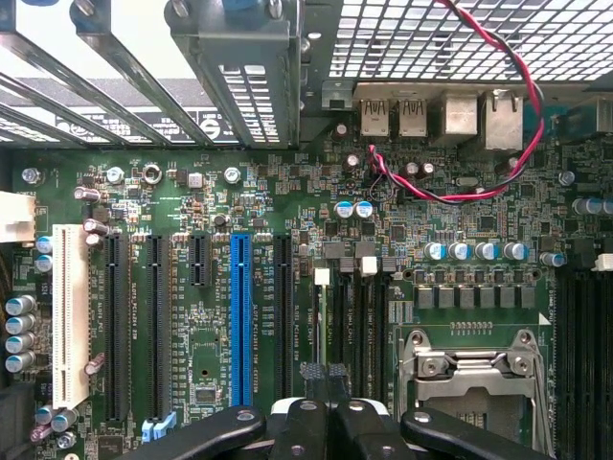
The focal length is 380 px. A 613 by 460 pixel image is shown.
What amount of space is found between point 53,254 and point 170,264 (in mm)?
56

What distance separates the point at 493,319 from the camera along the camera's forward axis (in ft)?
0.63

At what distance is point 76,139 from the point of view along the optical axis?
0.17m

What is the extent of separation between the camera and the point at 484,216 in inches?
7.59

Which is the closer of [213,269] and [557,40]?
[557,40]

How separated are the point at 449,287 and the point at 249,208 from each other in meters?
0.11

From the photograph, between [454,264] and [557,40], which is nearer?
[557,40]

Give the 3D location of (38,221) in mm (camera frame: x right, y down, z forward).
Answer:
(-134, -6, 187)

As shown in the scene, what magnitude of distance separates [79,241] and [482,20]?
187 mm

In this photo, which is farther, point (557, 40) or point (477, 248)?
point (477, 248)

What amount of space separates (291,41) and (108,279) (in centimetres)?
14.7

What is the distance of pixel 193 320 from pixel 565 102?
0.21 meters

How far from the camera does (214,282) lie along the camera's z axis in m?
0.19

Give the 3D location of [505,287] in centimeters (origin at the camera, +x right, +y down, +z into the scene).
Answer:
(10.0, 2.7, 18.8)

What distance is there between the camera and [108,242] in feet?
0.58

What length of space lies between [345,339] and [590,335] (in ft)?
0.41

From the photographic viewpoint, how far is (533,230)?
19.4 centimetres

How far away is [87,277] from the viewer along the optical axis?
0.18 metres

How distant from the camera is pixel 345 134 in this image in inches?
7.18

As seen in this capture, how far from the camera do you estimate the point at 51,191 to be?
0.19 meters

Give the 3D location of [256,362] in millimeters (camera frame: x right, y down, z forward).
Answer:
(-25, 65, 190)
